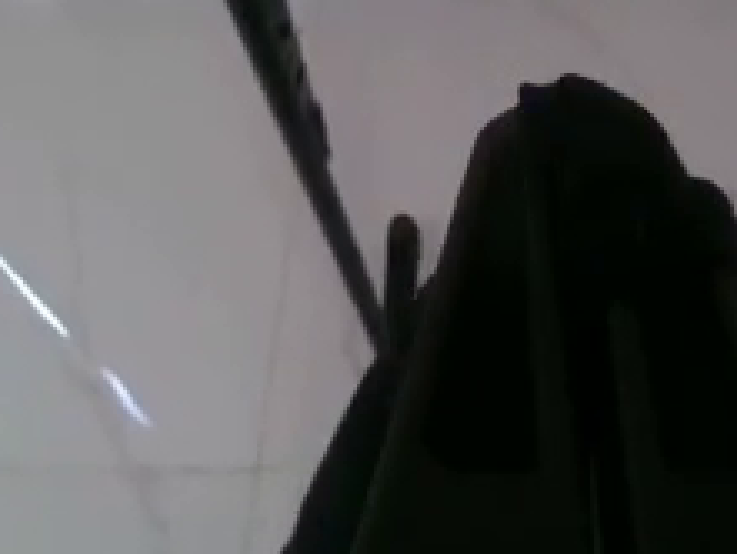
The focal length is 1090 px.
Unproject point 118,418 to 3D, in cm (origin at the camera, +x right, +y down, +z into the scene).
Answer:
(-27.5, 15.5, 126.9)

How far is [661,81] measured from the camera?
1.339 m

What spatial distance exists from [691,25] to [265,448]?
0.749 m

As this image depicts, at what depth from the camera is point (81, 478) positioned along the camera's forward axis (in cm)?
124.8

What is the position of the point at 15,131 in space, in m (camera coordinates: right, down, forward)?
(-0.453, -0.190, 1.439)

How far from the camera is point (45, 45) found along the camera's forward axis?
148.3cm

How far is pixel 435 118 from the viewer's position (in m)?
1.372

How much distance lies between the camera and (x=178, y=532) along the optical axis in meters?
1.211

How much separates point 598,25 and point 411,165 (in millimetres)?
312

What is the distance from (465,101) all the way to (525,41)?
118 mm

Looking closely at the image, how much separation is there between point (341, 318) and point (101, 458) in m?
0.303

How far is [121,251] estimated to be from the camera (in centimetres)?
135.5

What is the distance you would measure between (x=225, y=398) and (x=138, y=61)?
48.6 centimetres

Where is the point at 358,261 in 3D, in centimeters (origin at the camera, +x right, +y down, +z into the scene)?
(-0.6, -1.5, 98.6)

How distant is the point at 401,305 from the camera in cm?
124.4

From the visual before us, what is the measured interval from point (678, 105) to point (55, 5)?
0.850 m

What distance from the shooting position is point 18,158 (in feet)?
4.666

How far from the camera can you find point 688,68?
4.419 ft
